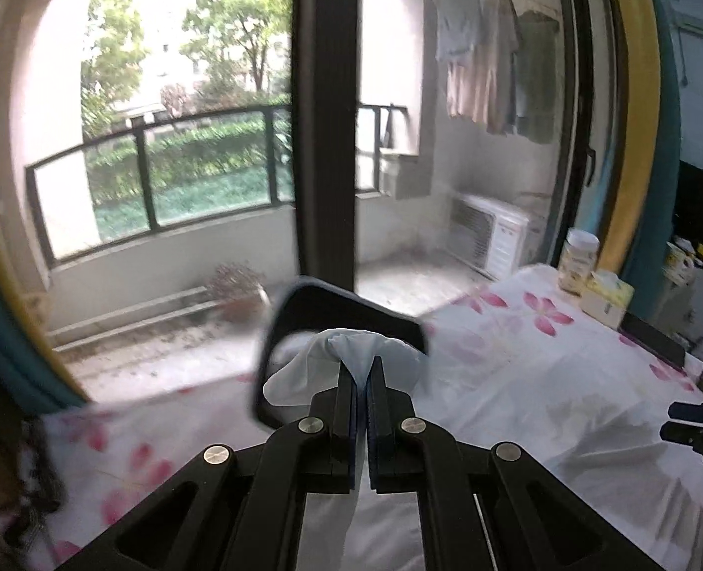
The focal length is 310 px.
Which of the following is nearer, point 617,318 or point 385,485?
point 385,485

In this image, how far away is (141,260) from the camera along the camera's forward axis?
1.387 m

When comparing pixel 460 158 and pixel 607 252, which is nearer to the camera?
pixel 607 252

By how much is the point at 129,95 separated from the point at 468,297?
1.806m

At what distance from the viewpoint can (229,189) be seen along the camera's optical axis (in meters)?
1.584

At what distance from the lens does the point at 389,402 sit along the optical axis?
0.305 ft

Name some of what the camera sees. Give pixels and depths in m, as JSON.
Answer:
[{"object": "balcony railing", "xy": [164, 178], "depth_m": 1.380}]

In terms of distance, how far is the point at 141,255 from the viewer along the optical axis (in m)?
1.377

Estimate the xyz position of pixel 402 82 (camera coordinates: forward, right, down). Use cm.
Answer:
(170.6, 32.9, -135.2)

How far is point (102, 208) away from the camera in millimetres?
1246

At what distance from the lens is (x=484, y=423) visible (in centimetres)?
28.3

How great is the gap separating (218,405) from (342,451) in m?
0.291

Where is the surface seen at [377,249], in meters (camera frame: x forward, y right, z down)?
(2.126, 0.179, -0.254)

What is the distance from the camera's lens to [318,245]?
0.403 m

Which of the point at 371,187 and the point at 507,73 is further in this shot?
the point at 371,187

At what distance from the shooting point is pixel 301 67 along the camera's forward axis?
0.971ft

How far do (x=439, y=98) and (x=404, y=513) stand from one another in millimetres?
2135

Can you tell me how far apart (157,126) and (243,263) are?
0.941m
